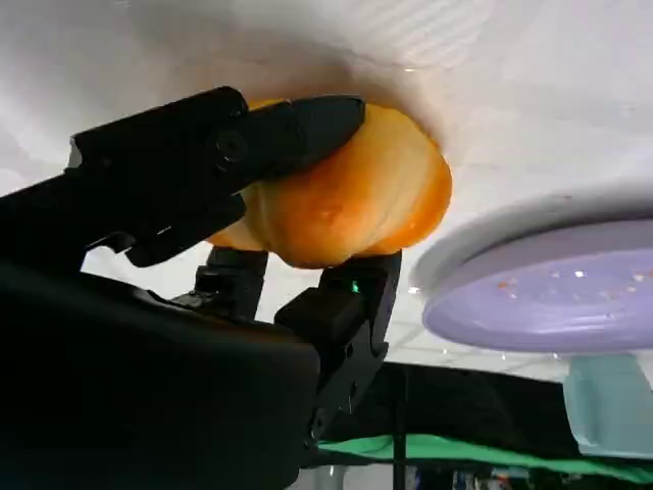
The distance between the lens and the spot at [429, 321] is 27.0cm.
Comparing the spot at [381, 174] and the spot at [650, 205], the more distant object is the spot at [650, 205].
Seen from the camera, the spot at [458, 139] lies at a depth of 14.6cm.
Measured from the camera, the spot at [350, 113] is 10.3cm away.
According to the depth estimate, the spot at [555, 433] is 79.9cm from the camera.
